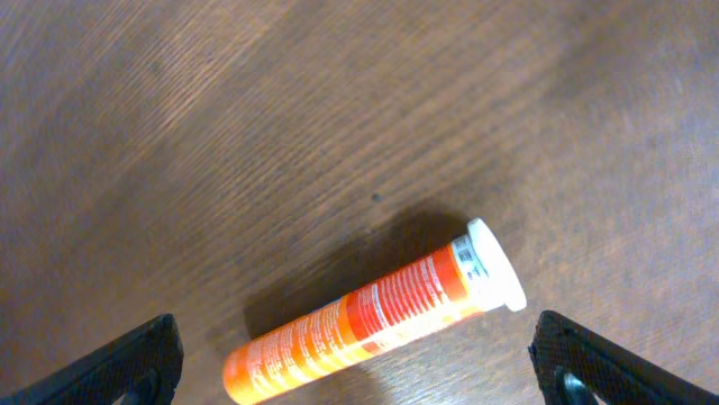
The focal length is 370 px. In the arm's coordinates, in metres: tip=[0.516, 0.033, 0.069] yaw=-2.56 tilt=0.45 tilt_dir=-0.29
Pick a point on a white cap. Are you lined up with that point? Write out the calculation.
White cap: pixel (485, 243)
Going straight down, the gripper lands at: (395, 277)
Gap right in the picture ≈ 0.032 m
Gap up in the picture ≈ 0.016 m
Picture right, in the arm's axes = (cos(yaw), sin(yaw)) = (cos(-2.56), sin(-2.56)) = (-0.836, -0.549)
Picture up, in the arm's axes = (-sin(yaw), cos(yaw)) = (0.549, -0.836)
Move = gap right × picture right + gap up × picture up = 0.032 × (-0.836, -0.549) + 0.016 × (0.549, -0.836) = (-0.018, -0.031) m
Goal = tip + move = (0.516, 0.033) + (-0.018, -0.031) = (0.498, 0.002) m
Length of the move = √((-0.018)² + (-0.031)²) = 0.036 m
Lined up (within 0.02 m)? 0.036 ≥ 0.02, so no
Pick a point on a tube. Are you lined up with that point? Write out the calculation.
Tube: pixel (461, 281)
Going straight down, the gripper lands at: (395, 277)
Gap right in the picture ≈ 0.025 m
Gap up in the picture ≈ 0.003 m
Picture right, in the arm's axes = (cos(yaw), sin(yaw)) = (cos(-2.56), sin(-2.56)) = (-0.836, -0.549)
Picture up, in the arm's axes = (-sin(yaw), cos(yaw)) = (0.549, -0.836)
Move = gap right × picture right + gap up × picture up = 0.025 × (-0.836, -0.549) + 0.003 × (0.549, -0.836) = (-0.019, -0.016) m
Goal = tip + move = (0.516, 0.033) + (-0.019, -0.016) = (0.497, 0.017) m
Length of the move = √((-0.019)² + (-0.016)²) = 0.025 m
Lined up (within 0.02 m)? 0.025 ≥ 0.02, so no
